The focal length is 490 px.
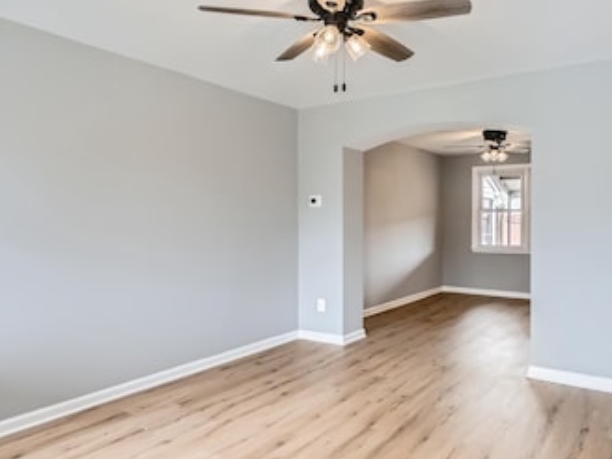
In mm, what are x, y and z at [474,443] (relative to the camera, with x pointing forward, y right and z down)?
(2876, 1007, 1258)

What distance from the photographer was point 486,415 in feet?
10.7

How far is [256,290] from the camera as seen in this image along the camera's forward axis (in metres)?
4.89

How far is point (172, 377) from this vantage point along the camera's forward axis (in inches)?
161

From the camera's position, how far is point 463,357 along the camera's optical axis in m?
4.64

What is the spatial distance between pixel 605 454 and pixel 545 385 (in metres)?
1.13

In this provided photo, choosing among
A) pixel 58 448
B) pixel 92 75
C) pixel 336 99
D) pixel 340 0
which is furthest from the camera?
pixel 336 99

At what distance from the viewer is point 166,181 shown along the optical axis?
404 centimetres

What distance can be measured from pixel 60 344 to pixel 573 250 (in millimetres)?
3775

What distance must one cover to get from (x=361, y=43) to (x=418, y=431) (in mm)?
2337

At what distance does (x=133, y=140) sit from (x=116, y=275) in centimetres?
101

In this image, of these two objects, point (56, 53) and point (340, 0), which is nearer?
point (340, 0)

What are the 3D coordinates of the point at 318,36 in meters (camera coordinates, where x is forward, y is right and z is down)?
(2.57, 0.07, -1.01)

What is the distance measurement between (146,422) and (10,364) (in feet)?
2.91

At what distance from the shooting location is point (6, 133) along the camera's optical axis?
313 centimetres

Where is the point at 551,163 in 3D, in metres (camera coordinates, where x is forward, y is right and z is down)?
(3.82, 1.98, -0.53)

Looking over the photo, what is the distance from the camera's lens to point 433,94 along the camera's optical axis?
444cm

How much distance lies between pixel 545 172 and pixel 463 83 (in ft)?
3.52

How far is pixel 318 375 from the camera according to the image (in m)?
4.17

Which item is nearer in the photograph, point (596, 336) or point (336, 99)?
point (596, 336)

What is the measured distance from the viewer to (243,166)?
4.73 m

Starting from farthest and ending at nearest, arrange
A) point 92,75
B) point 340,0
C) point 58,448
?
point 92,75
point 58,448
point 340,0

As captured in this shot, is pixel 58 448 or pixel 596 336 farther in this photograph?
pixel 596 336
